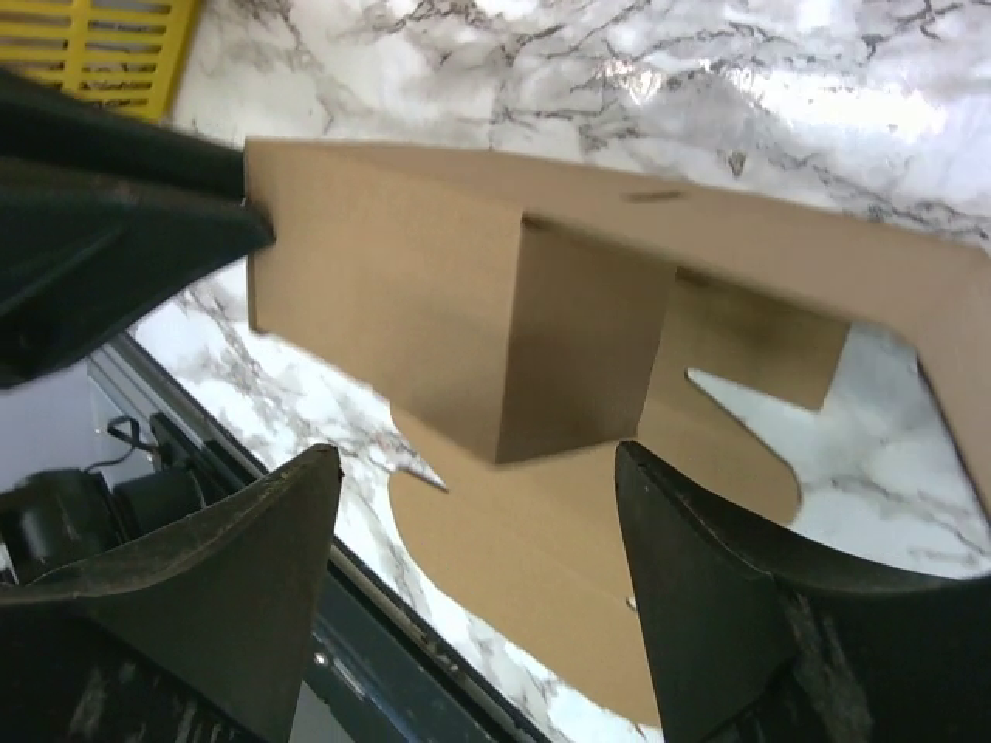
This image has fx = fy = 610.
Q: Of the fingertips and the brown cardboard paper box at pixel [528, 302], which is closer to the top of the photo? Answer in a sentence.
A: The brown cardboard paper box at pixel [528, 302] is nearer the top of the photo than the fingertips.
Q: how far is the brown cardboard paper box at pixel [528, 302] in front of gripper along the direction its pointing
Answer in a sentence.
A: Measured along the approach axis, the fingertips are short of the brown cardboard paper box at pixel [528, 302] by 1.0 centimeters.
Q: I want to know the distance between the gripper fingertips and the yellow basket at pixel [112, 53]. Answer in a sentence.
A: Measured at the fingertips, my distance to the yellow basket at pixel [112, 53] is 36.4 centimeters.
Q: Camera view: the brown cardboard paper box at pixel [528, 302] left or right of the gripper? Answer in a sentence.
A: Relative to the end effector, the brown cardboard paper box at pixel [528, 302] falls on the right.
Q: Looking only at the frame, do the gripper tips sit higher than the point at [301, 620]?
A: Yes.
